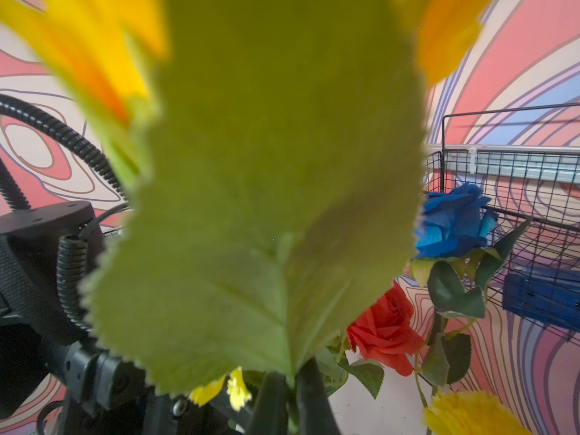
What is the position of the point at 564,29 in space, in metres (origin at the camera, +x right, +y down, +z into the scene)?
(0.303, -0.193, 0.260)

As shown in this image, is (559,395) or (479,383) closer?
(559,395)

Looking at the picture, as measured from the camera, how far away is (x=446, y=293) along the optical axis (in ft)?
0.53

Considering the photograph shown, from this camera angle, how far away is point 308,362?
0.258 ft

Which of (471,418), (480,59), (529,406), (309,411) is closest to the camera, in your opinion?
(309,411)

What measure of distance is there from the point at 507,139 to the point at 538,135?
3.3cm

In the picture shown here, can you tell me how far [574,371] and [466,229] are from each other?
0.37m

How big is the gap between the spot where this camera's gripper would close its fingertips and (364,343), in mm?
127

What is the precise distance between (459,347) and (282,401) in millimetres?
179

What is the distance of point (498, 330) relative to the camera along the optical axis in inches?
15.70

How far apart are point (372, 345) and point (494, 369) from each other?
1.315 ft

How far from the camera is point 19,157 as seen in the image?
0.48m

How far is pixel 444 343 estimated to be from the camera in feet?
0.57

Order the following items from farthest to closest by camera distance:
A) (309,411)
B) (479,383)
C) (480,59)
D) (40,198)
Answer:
(40,198)
(479,383)
(480,59)
(309,411)

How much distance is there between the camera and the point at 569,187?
26.2cm

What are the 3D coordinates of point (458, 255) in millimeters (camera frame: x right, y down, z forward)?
(114, 24, 162)

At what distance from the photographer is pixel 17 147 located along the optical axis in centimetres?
47.5

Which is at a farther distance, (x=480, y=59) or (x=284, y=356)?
(x=480, y=59)

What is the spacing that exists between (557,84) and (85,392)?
0.50 m

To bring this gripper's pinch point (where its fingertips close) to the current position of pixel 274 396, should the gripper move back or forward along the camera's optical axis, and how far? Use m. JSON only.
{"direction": "back", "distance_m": 0.028}

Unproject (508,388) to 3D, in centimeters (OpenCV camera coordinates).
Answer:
(37.4, 27.3, 40.7)

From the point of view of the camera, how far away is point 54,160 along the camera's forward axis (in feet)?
1.63

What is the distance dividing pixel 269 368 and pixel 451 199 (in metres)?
0.15

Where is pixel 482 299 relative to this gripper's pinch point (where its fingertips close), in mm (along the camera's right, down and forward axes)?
(117, -3, 53)

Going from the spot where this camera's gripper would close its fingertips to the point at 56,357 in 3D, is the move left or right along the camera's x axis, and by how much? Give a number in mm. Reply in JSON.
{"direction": "left", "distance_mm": 159}

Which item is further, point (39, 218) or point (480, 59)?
point (480, 59)

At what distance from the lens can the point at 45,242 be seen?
14.9 centimetres
